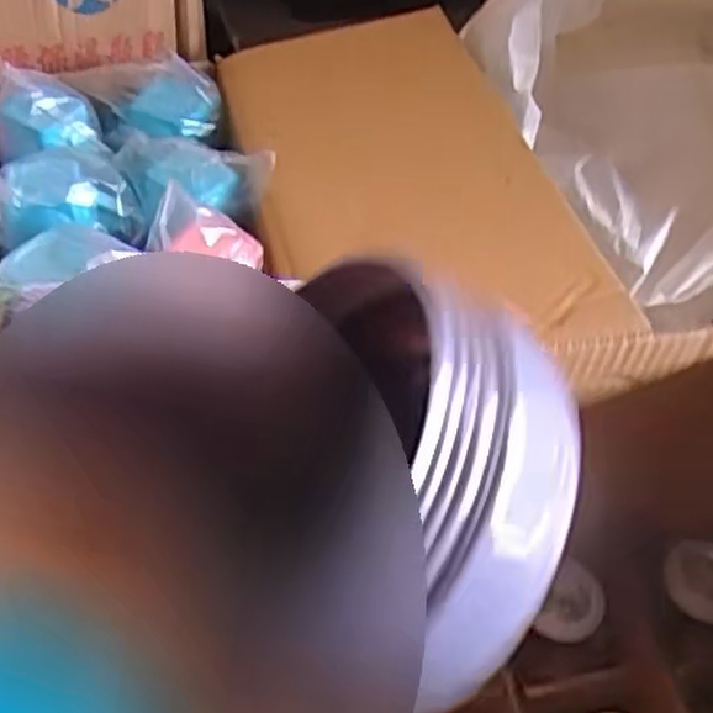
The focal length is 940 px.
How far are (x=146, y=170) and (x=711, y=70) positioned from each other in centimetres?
57.9

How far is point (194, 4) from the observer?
3.017 ft

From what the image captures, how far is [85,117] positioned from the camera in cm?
82.5

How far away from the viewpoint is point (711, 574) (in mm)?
671

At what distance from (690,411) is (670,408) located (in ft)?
0.045

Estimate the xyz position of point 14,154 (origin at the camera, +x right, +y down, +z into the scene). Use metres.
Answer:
(-0.306, -0.181, 0.803)

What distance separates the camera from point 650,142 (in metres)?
1.044

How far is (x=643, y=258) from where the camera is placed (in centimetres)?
94.7

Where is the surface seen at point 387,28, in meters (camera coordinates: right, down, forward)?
(0.028, -0.311, 0.866)

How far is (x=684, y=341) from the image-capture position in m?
0.528

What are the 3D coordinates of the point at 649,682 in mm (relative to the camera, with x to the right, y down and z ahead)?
(176, 195, 619)

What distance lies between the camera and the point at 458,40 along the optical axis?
2.897 ft

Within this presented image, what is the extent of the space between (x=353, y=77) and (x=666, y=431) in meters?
0.435

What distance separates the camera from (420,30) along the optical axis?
88.4 centimetres

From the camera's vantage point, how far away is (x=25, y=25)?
0.844 m
